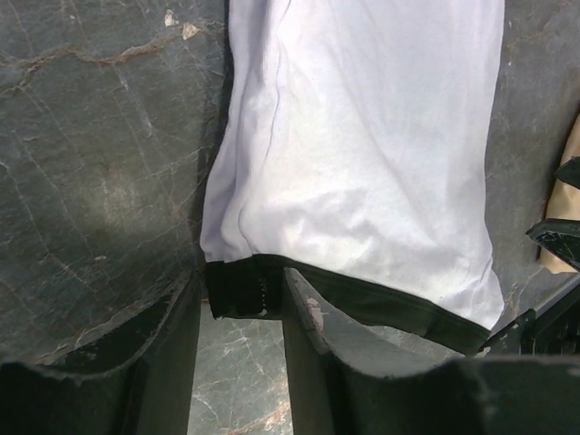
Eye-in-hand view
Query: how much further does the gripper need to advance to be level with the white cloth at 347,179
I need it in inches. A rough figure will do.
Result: Approx. 2 in.
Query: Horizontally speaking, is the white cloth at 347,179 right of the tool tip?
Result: Yep.
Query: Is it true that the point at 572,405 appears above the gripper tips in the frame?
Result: Nope.
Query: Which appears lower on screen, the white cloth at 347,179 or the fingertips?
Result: The fingertips.
